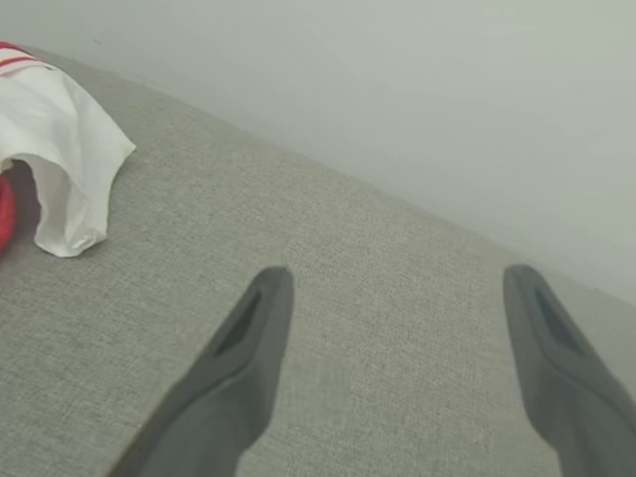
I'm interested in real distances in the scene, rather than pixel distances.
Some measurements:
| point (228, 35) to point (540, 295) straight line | 23.7 in |
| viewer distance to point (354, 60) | 23.4 in |
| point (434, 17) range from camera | 21.6 in |
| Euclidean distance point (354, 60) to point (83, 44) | 13.0 in |
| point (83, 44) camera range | 26.9 in |
